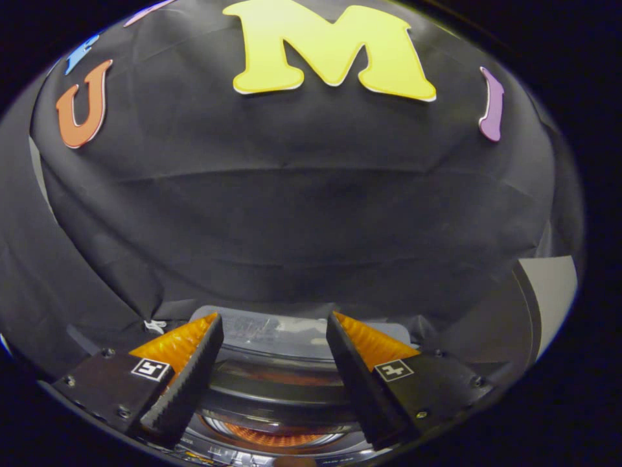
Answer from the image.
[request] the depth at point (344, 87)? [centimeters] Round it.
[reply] 19 centimeters.
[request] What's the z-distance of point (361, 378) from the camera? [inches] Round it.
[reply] 3 inches.
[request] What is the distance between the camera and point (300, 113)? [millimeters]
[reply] 223 millimeters.
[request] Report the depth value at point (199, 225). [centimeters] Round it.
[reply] 37 centimeters.
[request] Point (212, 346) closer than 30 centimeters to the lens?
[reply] Yes.
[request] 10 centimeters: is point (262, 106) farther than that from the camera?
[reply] Yes.
